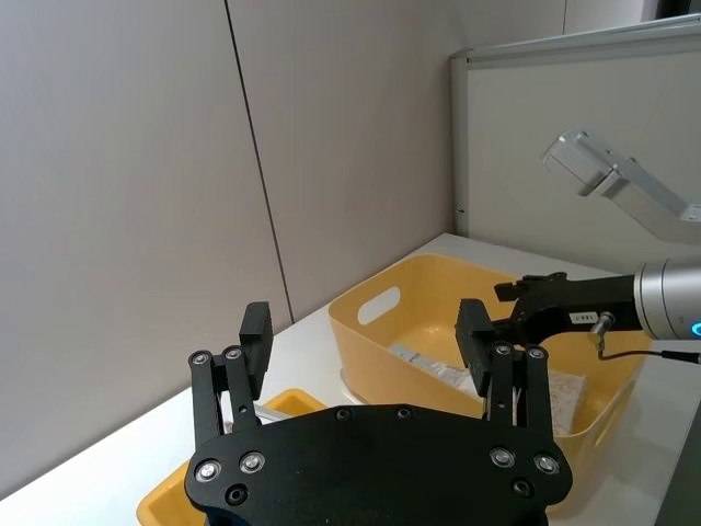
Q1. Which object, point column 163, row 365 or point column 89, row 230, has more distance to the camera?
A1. point column 163, row 365

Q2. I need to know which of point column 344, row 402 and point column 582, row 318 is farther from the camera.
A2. point column 344, row 402

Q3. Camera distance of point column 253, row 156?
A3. approximately 561 mm

